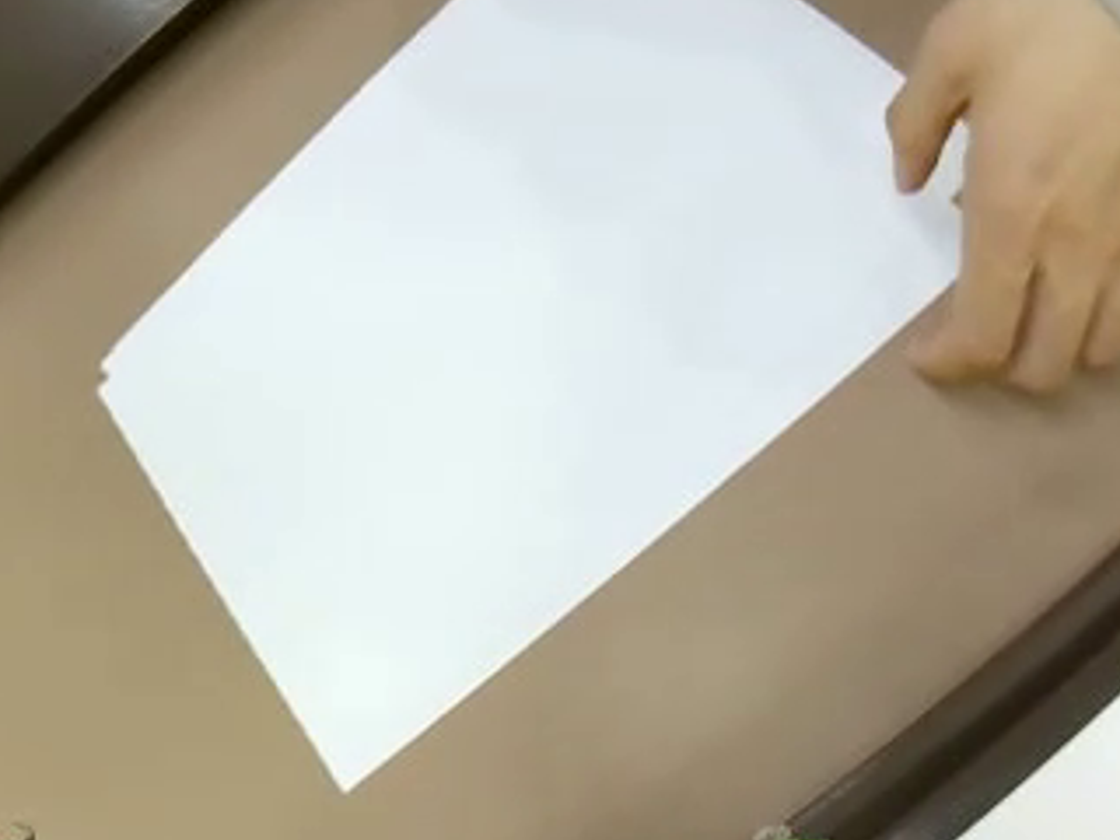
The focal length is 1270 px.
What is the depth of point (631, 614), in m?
0.412
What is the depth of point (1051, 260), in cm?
32.7
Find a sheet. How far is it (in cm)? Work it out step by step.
Location: (603, 232)
Edge pixels: (210, 575), (832, 22)
Apparent size = √((832 - 210)² + (575 - 22)²) = 832 px
True size ≈ 31.8 cm
Distance = focal length · true size / apparent size = 1270 · 31.8 / 832 = 48.5 cm
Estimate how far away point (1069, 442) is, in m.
0.364
